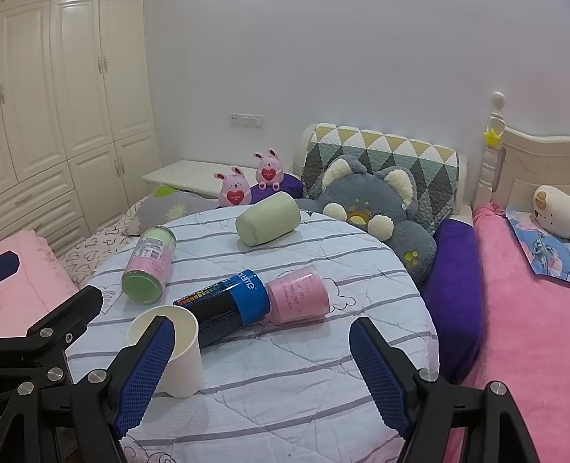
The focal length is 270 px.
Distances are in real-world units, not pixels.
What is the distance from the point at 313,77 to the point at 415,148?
57.8 centimetres

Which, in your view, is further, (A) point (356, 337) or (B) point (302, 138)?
(B) point (302, 138)

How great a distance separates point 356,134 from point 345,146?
89 mm

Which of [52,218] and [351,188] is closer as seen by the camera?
[351,188]

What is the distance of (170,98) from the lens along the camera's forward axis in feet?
5.511

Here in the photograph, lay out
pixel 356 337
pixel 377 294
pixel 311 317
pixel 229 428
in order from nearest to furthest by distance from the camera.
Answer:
pixel 356 337 → pixel 229 428 → pixel 311 317 → pixel 377 294

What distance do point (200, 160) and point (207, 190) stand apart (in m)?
0.581

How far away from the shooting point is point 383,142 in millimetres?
1041

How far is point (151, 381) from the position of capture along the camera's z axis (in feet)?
0.266

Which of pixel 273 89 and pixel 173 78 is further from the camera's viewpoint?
pixel 173 78

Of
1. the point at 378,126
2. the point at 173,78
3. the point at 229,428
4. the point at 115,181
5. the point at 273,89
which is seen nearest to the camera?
the point at 229,428

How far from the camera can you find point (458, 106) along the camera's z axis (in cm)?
87.5

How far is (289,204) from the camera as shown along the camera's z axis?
0.491m

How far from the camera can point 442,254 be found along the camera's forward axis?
719mm

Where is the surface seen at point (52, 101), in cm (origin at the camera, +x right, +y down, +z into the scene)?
(-142.6, -87.0, 111.2)

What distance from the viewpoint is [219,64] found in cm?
136.5

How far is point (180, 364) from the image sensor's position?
20.4 centimetres

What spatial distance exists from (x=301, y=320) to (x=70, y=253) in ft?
4.791

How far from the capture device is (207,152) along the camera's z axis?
5.742ft

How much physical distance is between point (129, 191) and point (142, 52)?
1117mm

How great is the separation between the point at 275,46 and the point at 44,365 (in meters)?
1.475

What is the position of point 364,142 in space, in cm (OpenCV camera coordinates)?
(33.2, -37.2, 106.6)

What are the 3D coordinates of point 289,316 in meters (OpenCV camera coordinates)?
(0.006, 0.100, 0.313)
